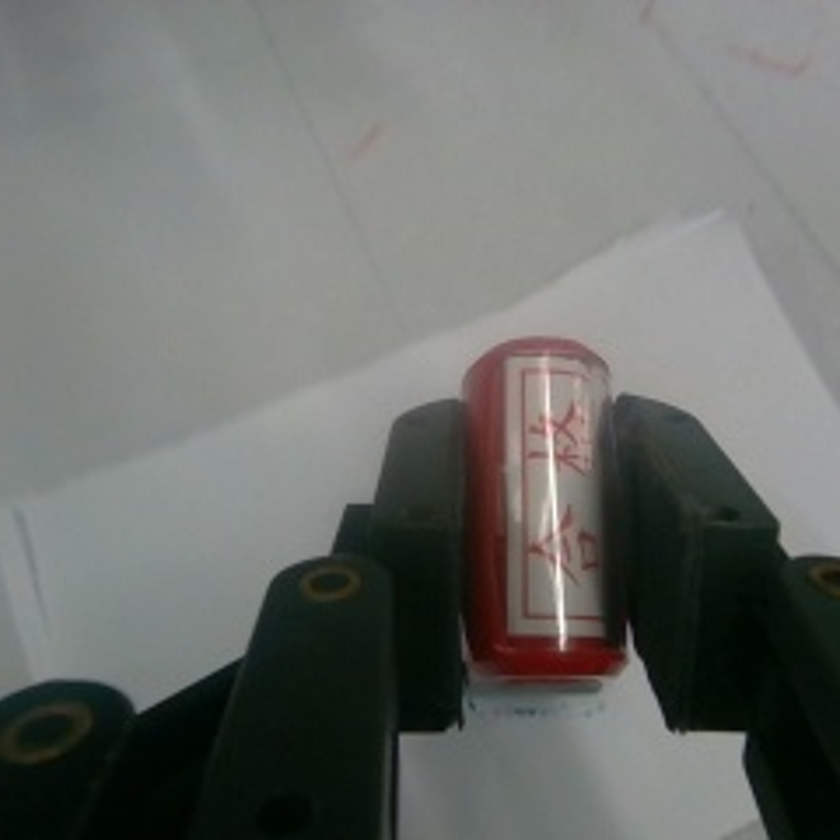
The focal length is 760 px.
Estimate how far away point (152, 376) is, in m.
0.157
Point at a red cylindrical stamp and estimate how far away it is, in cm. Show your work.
Location: (540, 610)
Edges: (541, 340), (546, 680)
Apparent span = sqrt((546 - 541)^2 + (680 - 340)^2) = 340 px
Physical span ≈ 4.1 cm
Depth = focal length * physical span / apparent span = 760 * 4.1 / 340 = 9.2 cm
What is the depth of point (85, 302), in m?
0.164
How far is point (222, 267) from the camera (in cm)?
16.7
